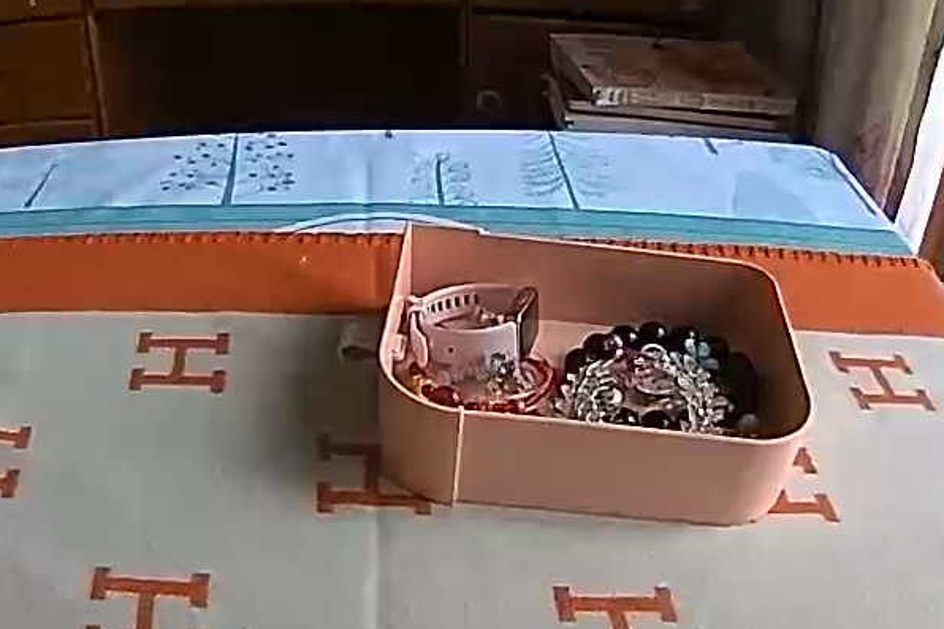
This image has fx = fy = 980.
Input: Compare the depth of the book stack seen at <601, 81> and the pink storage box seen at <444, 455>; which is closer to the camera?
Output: pink storage box
